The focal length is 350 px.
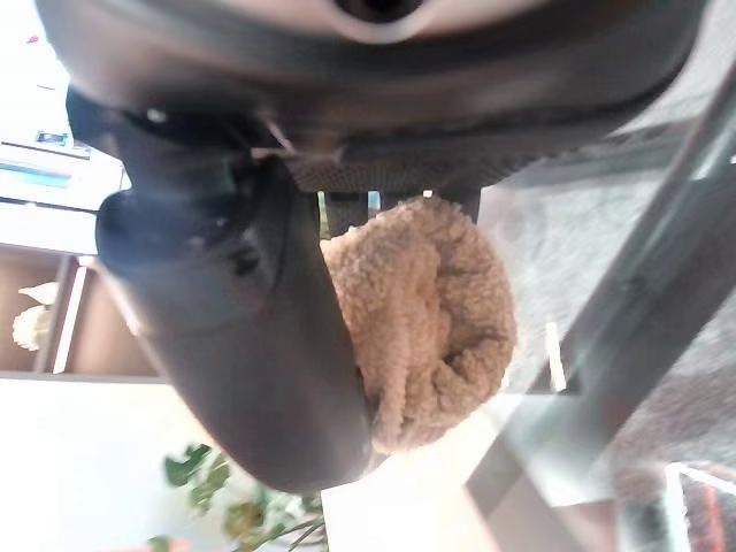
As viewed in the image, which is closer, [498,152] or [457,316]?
[498,152]

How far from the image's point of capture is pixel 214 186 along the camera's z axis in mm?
56

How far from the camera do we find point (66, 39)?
4.1 centimetres

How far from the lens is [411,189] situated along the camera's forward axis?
79 mm

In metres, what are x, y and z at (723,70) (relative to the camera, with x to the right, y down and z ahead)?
(0.192, -0.116, 0.182)

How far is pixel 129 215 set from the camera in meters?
0.057

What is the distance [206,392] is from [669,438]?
10.33 inches

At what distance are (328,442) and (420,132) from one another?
0.223 feet

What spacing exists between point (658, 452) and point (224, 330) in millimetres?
268

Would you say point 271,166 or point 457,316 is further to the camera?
point 457,316

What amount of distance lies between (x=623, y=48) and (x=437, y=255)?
0.162 ft

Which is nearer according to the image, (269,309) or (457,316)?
(269,309)

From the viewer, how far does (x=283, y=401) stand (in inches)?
2.82

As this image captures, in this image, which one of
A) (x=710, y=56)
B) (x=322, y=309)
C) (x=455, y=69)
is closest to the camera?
(x=455, y=69)

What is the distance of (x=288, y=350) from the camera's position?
6.6cm

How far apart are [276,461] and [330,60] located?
8.1 centimetres

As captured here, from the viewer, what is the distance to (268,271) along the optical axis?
0.059 meters

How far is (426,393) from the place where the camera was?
84 mm

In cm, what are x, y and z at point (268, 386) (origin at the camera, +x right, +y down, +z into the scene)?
(-2.0, 2.0, 6.9)

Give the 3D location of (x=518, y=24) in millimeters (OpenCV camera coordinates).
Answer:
(17, -30, 40)

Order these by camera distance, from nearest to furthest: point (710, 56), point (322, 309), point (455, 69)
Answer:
1. point (455, 69)
2. point (322, 309)
3. point (710, 56)

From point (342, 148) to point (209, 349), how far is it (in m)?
0.043

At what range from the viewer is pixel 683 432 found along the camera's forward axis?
19.9 cm
